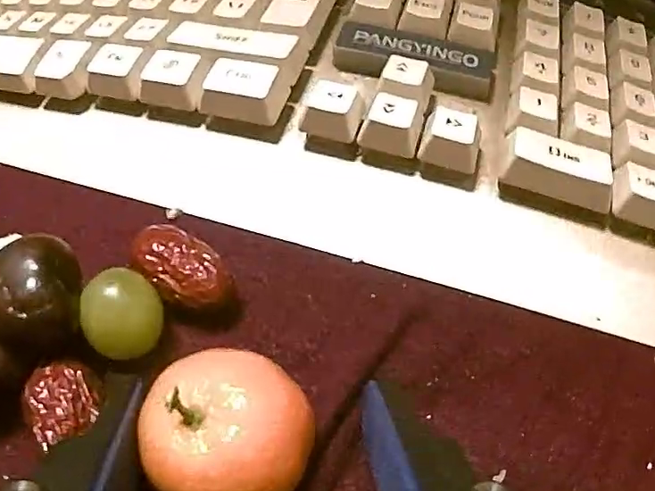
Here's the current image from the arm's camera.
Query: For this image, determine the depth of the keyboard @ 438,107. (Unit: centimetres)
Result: About 15.2 cm.
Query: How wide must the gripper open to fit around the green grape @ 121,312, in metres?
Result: About 0.019 m.
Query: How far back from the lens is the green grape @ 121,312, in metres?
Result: About 0.123 m.
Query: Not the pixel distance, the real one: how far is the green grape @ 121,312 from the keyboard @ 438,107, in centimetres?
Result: About 10.6 cm.
